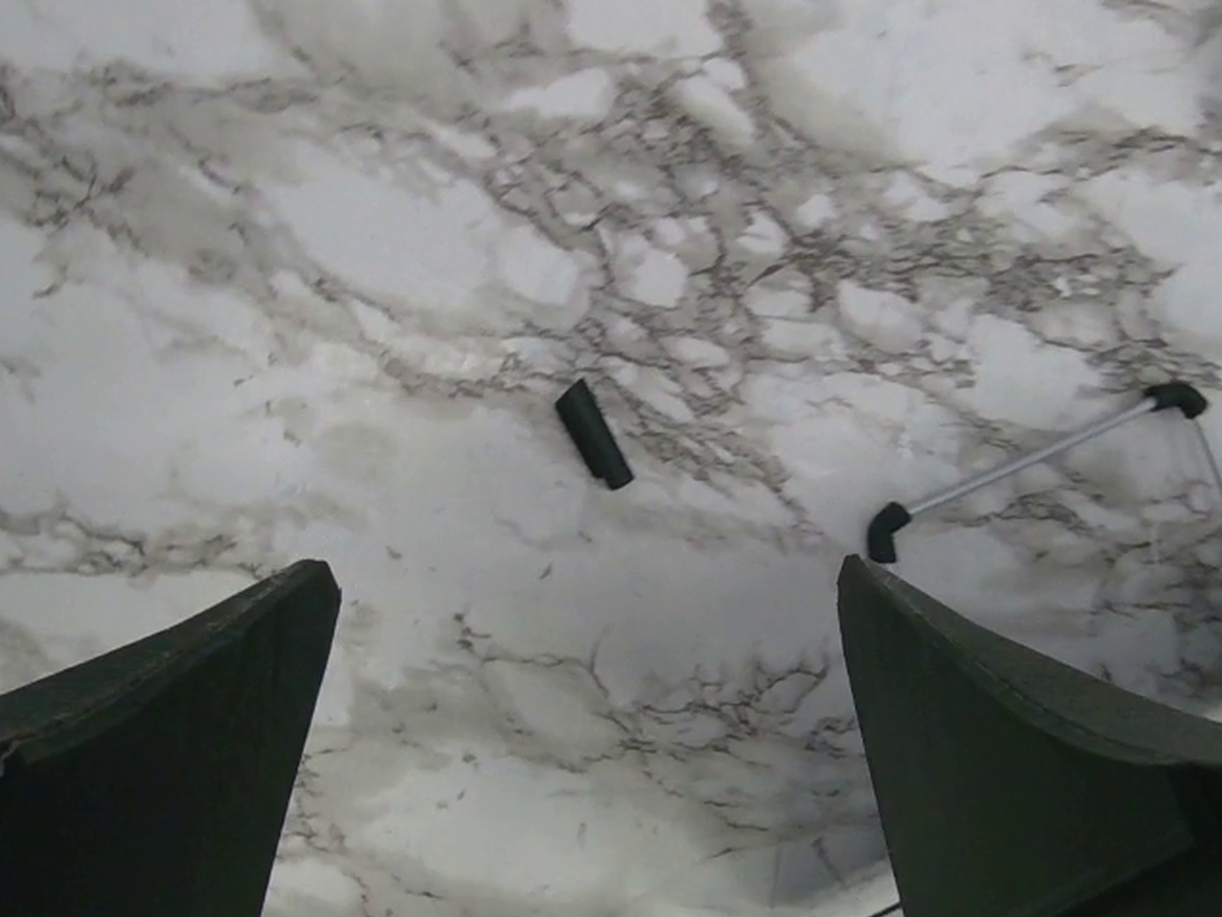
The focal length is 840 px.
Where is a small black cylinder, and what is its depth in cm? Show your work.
Location: (590, 433)
Opposite edges: (568, 389), (618, 489)
Span in the image = √((618 - 568)² + (489 - 389)²) = 112 px
Real span ≈ 4.1 cm
Distance from the camera = focal length · real span / span in the image = 840 · 4.1 / 112 = 30.7 cm
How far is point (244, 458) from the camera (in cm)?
28.8
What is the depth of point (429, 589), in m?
0.30
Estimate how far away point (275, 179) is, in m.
0.28
